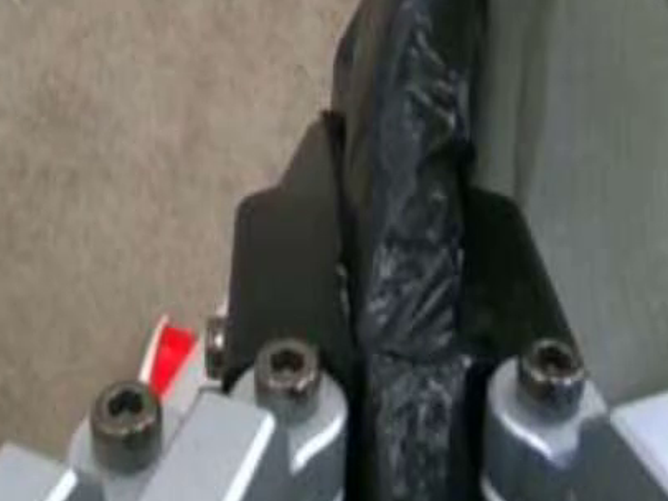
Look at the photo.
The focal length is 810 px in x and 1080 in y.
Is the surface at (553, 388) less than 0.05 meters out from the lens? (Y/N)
N.
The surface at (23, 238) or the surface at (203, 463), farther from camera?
surface at (23, 238)
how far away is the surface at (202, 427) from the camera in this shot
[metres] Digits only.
0.081
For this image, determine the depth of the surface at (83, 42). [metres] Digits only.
0.631
